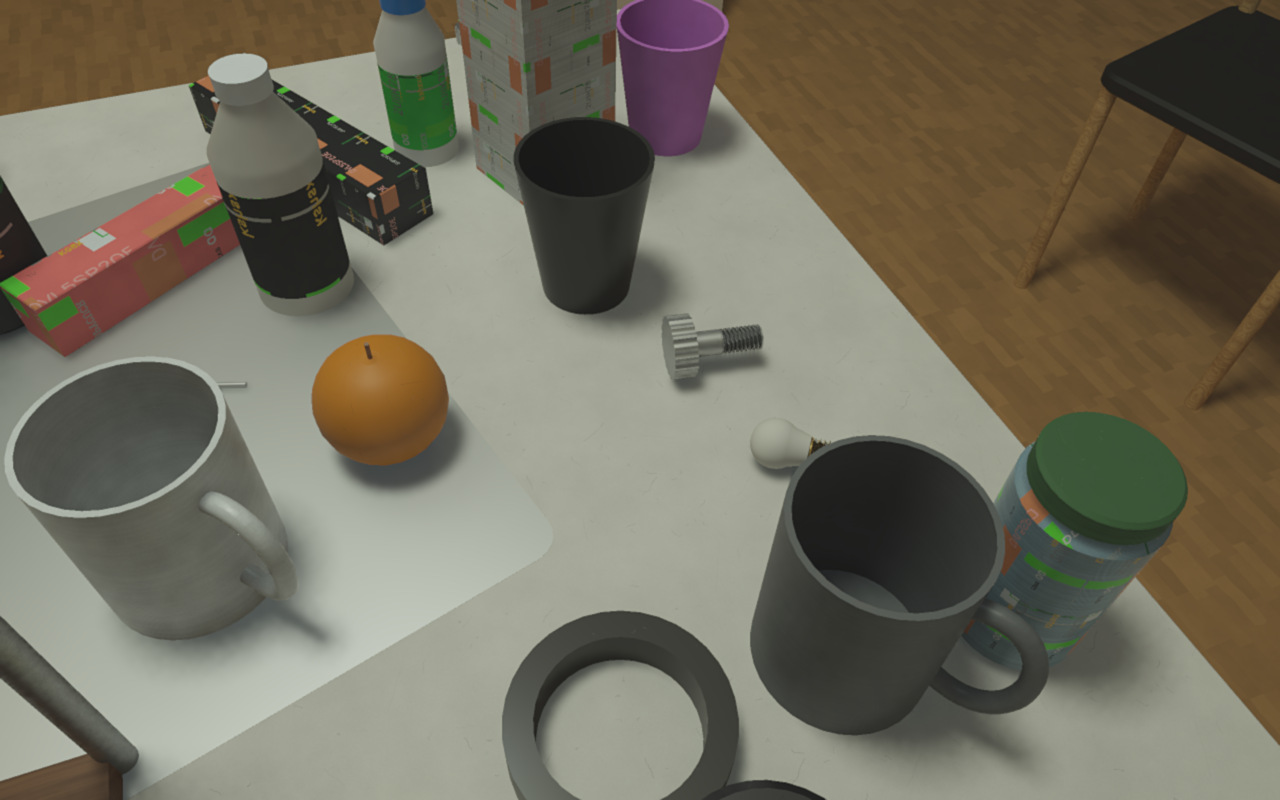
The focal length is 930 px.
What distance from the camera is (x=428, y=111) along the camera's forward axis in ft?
2.181

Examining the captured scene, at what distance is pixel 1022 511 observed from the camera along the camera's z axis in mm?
385

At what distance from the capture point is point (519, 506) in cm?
50.4

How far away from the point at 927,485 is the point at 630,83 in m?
0.403

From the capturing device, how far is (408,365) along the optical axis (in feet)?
1.589

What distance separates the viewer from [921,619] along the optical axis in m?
0.344

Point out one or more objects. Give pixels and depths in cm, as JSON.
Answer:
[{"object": "bulb", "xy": [782, 444], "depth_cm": 50.6}, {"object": "cup", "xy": [584, 228], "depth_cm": 53.6}]

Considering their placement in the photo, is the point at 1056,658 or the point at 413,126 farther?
the point at 413,126

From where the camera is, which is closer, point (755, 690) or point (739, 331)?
point (755, 690)

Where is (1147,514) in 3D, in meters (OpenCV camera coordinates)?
(0.195, 0.044, 0.359)

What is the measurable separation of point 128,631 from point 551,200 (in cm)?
30.7

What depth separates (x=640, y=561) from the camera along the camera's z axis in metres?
0.484

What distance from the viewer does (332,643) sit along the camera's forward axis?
1.473ft

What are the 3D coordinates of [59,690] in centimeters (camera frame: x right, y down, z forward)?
(-21.9, 10.9, 35.1)

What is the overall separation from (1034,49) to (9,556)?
8.546 feet

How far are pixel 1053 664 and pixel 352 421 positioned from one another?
363 mm

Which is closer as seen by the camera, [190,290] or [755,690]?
[755,690]

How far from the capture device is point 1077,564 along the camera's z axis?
0.376m
